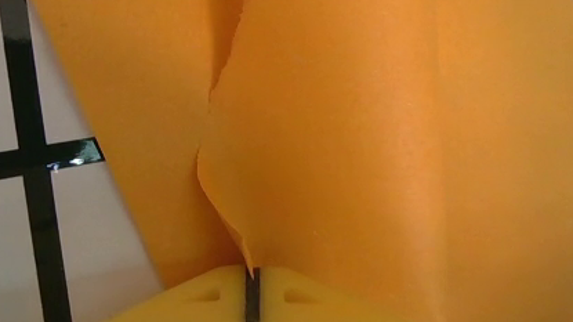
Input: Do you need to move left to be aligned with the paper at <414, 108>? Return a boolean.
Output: False
